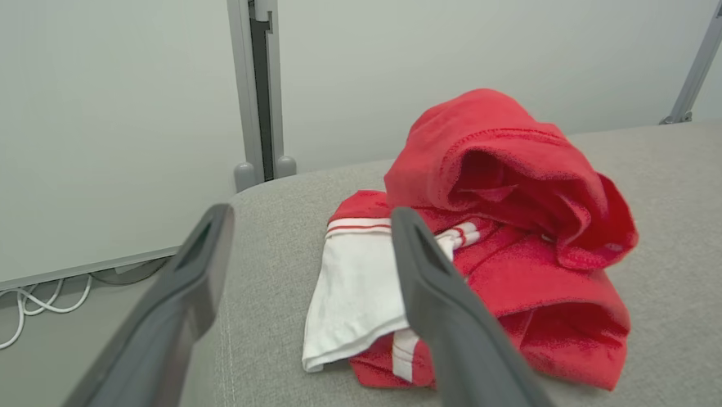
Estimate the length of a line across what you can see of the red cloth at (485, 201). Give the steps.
Real span: about 15.8 cm
Endpoints: (407, 141), (627, 311)
Span in pixels = sqrt((627 - 407)^2 + (311 - 141)^2) = 278 px
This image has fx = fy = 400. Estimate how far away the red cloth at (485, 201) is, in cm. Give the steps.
Distance = focal length * real span / span in pixels = 400 * 15.8 / 278 = 22.7 cm
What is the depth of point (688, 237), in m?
0.341
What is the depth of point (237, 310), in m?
0.324
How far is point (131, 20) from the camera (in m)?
0.573
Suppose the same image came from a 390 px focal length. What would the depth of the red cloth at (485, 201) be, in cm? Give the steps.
Distance = focal length * real span / span in pixels = 390 * 15.8 / 278 = 22.2 cm
